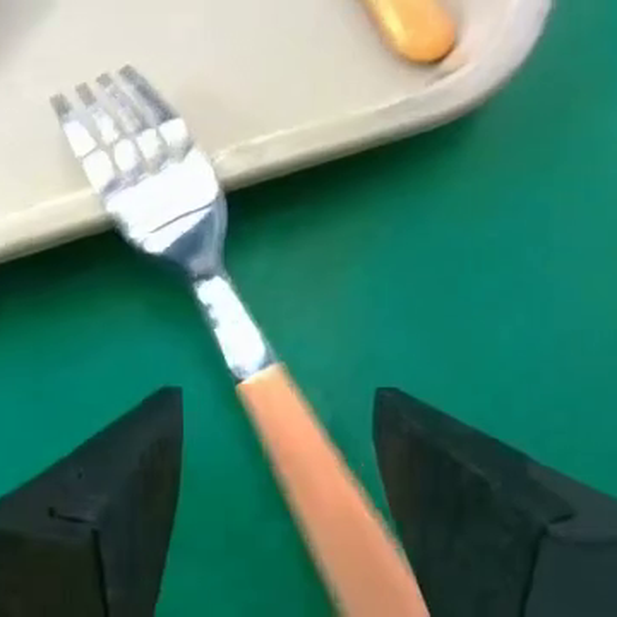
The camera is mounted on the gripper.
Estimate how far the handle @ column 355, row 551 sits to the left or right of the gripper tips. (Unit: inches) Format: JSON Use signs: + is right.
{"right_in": 0.8}
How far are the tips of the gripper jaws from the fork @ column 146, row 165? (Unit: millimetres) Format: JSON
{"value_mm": 79}
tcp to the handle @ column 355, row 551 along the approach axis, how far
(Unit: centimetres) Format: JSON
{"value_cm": 1.4}
